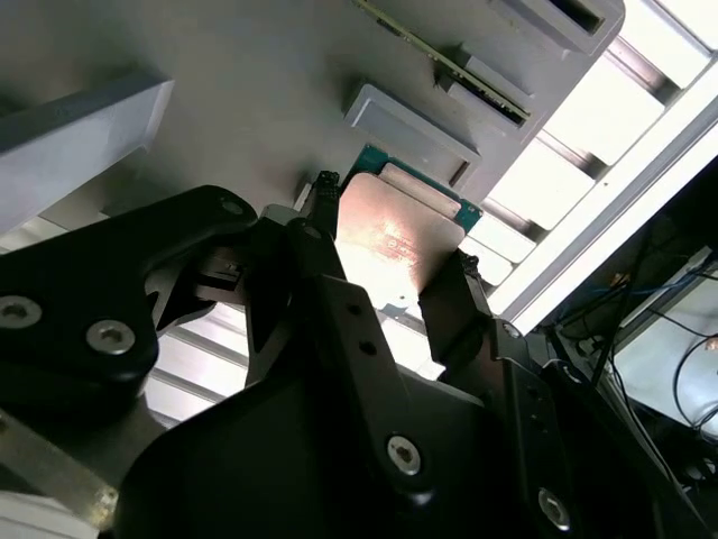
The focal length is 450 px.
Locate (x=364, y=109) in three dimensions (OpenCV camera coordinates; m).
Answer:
(0.003, -0.062, 0.175)

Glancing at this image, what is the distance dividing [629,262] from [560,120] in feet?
3.866

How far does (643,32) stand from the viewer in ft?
0.571

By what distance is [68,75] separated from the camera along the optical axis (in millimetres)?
182

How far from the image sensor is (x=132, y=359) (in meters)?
0.063

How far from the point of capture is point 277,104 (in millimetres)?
186

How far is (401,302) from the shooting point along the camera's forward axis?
0.520ft

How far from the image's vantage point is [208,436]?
2.37 inches

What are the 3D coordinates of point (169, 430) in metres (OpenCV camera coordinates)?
(-0.026, 0.023, 0.062)

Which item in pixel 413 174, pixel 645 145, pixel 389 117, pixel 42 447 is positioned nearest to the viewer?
pixel 42 447

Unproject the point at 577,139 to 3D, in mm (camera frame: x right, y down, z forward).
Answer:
(98, -57, 198)

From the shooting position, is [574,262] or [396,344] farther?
[396,344]

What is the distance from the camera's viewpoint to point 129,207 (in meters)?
0.212

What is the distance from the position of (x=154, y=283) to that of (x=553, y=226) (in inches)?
7.65

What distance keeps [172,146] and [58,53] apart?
0.054 m

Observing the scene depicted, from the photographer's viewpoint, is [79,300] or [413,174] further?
[413,174]

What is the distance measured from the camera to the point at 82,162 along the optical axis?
144 mm

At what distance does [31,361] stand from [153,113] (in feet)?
0.506

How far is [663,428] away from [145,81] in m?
1.810

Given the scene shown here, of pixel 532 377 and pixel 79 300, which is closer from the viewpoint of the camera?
pixel 79 300

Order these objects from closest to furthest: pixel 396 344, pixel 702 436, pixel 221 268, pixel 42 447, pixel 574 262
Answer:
pixel 42 447 → pixel 221 268 → pixel 574 262 → pixel 396 344 → pixel 702 436

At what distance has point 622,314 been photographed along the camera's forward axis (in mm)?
1017

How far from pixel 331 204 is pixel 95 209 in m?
0.147
